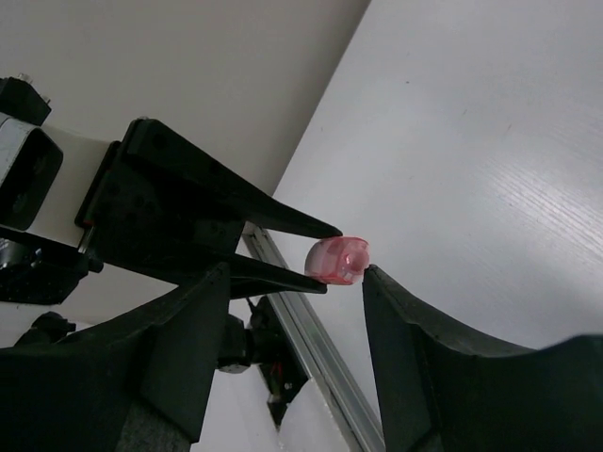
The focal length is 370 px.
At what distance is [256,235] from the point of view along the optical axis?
0.817 metres

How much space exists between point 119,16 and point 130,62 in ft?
0.217

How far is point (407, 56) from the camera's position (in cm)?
55.0

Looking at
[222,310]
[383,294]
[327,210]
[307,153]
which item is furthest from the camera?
[307,153]

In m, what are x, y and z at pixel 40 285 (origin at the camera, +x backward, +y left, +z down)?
(-0.275, 0.202, 0.047)

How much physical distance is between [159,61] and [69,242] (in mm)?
526

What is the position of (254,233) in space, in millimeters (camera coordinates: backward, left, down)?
(-825, 122, 22)

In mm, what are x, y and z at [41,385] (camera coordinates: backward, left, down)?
(-49, 36, 22)

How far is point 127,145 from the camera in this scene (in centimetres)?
18.8

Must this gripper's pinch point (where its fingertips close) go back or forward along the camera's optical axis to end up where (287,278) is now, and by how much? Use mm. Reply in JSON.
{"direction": "forward", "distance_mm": 55}

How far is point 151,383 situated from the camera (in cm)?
7.6

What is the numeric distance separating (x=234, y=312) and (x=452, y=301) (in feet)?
1.786

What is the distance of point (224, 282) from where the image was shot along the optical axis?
0.137 meters

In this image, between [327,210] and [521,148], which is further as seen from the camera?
[327,210]

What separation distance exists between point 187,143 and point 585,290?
0.355 meters

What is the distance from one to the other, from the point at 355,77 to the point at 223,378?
2.260 ft

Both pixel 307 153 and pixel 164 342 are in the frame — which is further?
pixel 307 153

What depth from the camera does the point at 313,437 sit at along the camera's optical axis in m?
0.565

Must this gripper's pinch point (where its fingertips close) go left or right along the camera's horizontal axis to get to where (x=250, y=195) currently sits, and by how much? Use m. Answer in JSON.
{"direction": "left", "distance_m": 0.028}

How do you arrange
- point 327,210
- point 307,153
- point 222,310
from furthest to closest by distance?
point 307,153 > point 327,210 > point 222,310

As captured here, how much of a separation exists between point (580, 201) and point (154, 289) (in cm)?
81.6

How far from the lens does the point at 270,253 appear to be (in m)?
0.755

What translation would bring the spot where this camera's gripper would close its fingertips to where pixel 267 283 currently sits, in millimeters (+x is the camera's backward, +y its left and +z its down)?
(-83, 21, 19)

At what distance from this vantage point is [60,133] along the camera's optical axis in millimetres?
177

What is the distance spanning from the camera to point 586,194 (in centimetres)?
34.0

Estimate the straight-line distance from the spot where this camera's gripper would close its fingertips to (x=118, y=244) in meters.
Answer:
0.093

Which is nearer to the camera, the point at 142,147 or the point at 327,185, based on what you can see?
the point at 142,147
